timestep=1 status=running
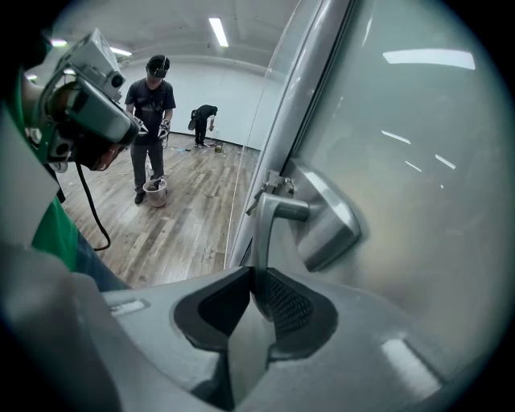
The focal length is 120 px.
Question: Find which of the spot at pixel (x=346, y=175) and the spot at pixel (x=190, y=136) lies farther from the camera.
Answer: spot at pixel (x=190, y=136)

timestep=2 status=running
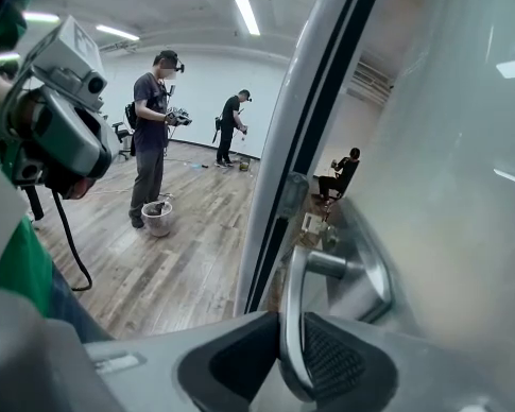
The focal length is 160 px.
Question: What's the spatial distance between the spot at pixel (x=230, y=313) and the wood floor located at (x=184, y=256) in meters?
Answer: 0.651

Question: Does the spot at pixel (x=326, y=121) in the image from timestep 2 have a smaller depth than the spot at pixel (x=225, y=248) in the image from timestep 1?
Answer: yes

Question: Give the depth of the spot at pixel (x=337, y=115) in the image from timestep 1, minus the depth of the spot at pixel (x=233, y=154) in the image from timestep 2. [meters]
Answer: -4.403

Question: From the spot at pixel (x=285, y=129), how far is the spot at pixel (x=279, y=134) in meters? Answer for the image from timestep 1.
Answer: 0.012

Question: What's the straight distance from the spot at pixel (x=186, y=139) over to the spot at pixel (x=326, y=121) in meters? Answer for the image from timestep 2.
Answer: 5.125

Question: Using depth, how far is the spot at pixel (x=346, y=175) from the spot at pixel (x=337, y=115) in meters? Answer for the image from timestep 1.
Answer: 0.078

